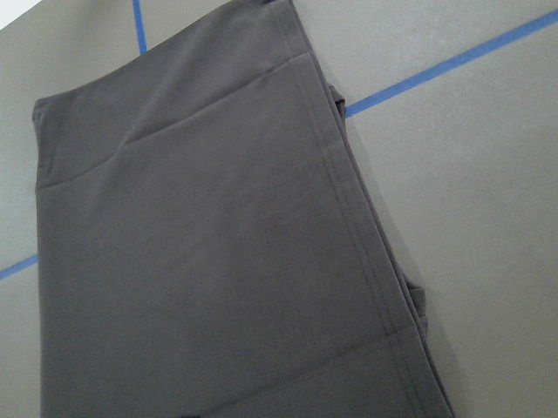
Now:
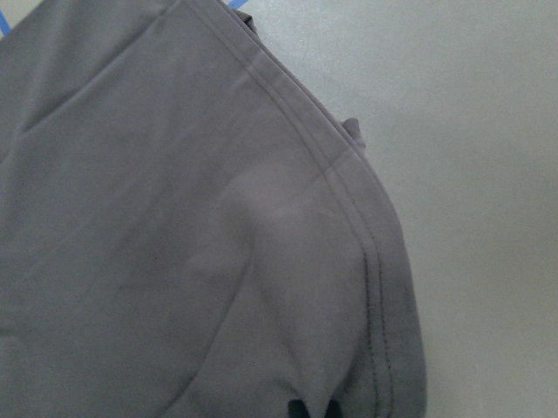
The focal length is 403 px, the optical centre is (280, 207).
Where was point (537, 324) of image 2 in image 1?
out of view
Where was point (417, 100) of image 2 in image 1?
[530, 285]
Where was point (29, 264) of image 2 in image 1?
[98, 312]
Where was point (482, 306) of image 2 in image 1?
out of view
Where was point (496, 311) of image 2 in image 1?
out of view
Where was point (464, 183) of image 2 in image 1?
out of view
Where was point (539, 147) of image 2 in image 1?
out of view
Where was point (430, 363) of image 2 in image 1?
out of view
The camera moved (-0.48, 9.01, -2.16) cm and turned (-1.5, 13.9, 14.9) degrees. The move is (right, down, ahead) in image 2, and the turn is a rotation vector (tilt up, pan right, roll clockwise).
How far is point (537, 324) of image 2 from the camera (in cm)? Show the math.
In image 1: out of view, so can't triangulate
Depth: about 26.2 cm
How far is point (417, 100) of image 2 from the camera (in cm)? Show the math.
In image 1: (530, 285)
Lens distortion: small
Without the rotation = (530, 285) rotated by (1.5, -13.9, -14.9) degrees = (419, 219)
Parallax in y = 219 - 100 = 119 px
Pixels from centre = 219 - 207 = 12 px
Depth = (focal length * move down - pixels from centre * move ahead) / parallax = (403 * 9.01 - 12 * (-2.16)) / 119 = (3631.03 - (-25.92)) / 119 = 3656.95 / 119 = 30.7 cm
